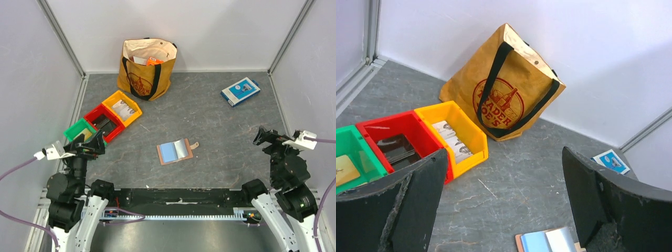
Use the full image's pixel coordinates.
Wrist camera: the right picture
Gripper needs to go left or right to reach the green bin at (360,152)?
left

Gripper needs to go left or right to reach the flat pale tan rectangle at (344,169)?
left

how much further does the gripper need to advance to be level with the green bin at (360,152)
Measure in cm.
13.1 centimetres

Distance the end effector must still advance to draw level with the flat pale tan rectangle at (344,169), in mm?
107 millimetres

